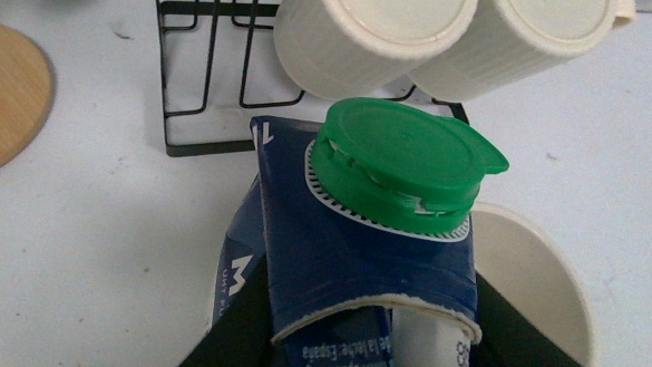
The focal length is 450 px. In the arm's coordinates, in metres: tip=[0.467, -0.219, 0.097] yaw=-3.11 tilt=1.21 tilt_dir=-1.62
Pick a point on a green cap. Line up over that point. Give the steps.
Green cap: pixel (404, 157)
Spot straight below the gripper: (347, 218)
Gap right in the image ~ -0.001 m
Gap up in the image ~ -0.005 m, ignoring height (the point only appears above the landing spot because of the viewpoint)
Image right, in the arm's axes = (cos(yaw), sin(yaw)) = (cos(-3.11), sin(-3.11)) = (-1.000, -0.032)
Image up, in the arm's axes = (-sin(yaw), cos(yaw)) = (0.032, -1.000)
Move = gap right * image right + gap up * image up = -0.001 * (-1.000, -0.032) + (-0.005) * (0.032, -1.000) = (0.001, 0.005) m
Goal = tip + move = (0.467, -0.219) + (0.001, 0.005) = (0.468, -0.214) m
Distance to move = sqrt(0.001**2 + 0.005**2) = 0.005 m
Already lined up (within 0.02 m)? 0.005 < 0.02, so yes
